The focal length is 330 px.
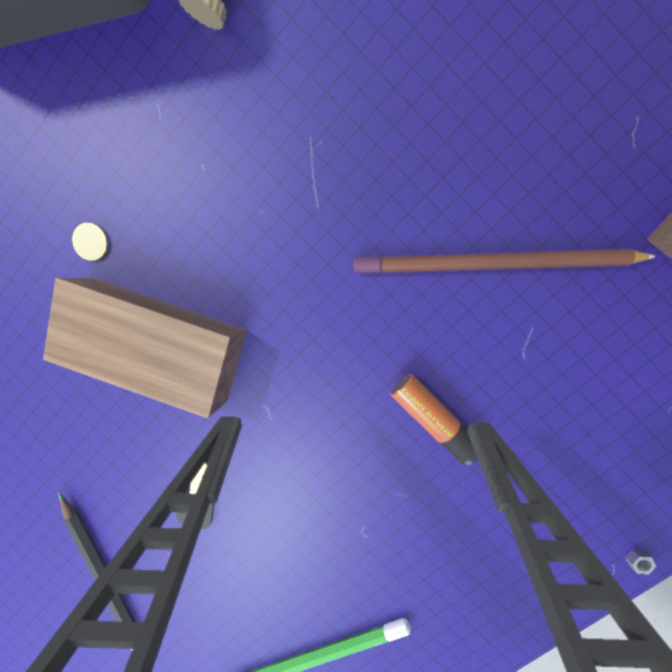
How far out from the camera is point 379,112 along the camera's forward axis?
0.494ft

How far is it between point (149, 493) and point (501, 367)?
20.9cm

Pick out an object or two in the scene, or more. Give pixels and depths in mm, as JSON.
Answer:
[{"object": "pen", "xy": [501, 261], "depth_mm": 149}, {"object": "battery", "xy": [435, 418], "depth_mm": 158}, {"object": "coin", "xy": [90, 241], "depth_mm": 172}, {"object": "nut", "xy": [642, 565], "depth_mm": 172}, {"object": "pencil", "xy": [340, 648], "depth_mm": 195}, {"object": "block", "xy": [143, 345], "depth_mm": 157}]

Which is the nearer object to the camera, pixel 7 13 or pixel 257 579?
pixel 7 13

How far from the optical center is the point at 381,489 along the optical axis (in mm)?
182

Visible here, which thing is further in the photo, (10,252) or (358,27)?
(10,252)

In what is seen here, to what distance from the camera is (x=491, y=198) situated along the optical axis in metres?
0.152

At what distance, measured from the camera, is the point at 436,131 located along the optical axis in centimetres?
15.0

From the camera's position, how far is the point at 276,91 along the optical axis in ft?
0.504

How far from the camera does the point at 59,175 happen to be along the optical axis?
170mm

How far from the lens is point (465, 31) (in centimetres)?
14.2

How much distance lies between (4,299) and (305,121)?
190 mm

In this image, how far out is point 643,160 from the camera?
144mm

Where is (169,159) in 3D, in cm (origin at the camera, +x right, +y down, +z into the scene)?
(-8.1, -8.7, 16.3)

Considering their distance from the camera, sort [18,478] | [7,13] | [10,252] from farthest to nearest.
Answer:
1. [18,478]
2. [10,252]
3. [7,13]

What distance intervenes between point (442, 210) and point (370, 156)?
0.136 ft

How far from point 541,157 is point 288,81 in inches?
4.67

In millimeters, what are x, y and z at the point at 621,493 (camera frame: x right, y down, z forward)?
(144, 80, 169)
